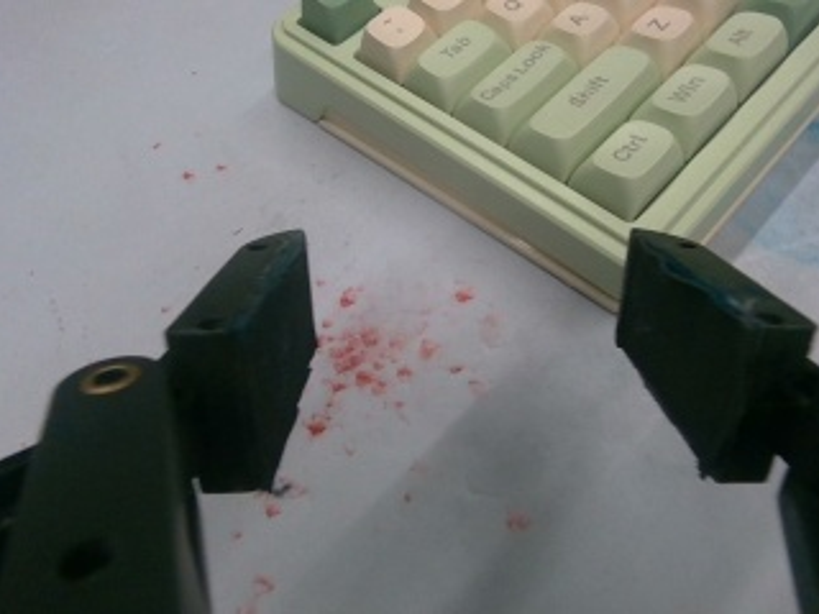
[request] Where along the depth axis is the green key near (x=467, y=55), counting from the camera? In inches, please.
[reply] Approx. 5.8 inches
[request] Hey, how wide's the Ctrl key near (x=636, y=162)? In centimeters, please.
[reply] Approx. 1.6 centimeters
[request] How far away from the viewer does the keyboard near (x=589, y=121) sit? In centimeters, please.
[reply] Approx. 13.2 centimeters
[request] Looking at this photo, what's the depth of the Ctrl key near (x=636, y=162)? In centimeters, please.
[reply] Approx. 12.4 centimeters
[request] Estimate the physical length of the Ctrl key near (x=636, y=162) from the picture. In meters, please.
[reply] Approx. 0.023 meters
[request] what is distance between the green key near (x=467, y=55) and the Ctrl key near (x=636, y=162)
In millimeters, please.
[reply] Approx. 56 millimeters
